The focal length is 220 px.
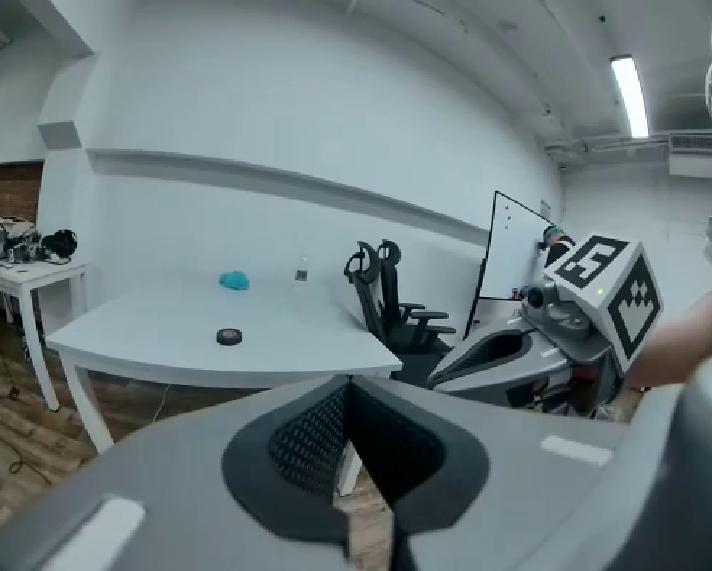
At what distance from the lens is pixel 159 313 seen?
0.59 m

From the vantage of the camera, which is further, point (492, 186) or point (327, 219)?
point (492, 186)

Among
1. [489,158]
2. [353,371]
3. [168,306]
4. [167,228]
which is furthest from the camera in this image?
[489,158]

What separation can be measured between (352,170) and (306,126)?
430 millimetres

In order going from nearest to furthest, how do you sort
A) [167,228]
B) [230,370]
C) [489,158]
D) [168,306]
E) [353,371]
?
[230,370] → [353,371] → [168,306] → [167,228] → [489,158]

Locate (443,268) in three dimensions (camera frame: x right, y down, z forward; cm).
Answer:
(83.4, -15.5, 200.5)

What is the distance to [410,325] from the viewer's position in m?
1.70

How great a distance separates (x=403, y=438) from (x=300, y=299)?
109.7cm

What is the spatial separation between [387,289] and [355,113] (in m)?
1.28

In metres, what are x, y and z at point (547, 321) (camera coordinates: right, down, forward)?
(0.149, 0.029, 0.140)

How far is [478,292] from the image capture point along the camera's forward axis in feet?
5.33

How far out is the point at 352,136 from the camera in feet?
4.40

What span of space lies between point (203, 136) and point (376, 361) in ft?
5.10

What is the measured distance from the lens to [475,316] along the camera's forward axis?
2.17 m

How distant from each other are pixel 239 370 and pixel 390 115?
1.85 meters

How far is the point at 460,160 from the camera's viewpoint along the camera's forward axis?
172.0 cm

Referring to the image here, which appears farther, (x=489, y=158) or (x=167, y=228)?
(x=489, y=158)

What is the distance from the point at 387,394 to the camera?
0.09 meters

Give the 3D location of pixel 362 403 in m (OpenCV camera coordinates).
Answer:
(0.003, 0.056, 0.098)

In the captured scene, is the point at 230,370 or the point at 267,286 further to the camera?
the point at 267,286

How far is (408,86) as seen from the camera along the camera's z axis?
4.589 ft

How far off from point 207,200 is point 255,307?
91.9 centimetres

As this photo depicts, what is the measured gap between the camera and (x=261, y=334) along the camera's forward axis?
661mm
